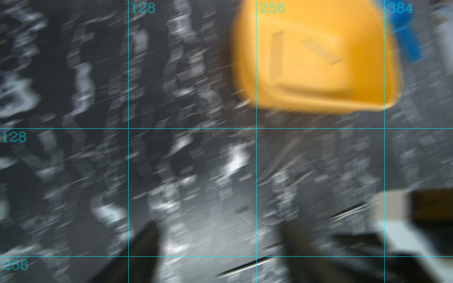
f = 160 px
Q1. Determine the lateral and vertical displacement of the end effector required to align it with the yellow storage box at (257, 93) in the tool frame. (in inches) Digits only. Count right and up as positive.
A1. (1.6, 1.9)

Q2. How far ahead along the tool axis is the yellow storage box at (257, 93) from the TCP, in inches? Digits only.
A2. 4.8

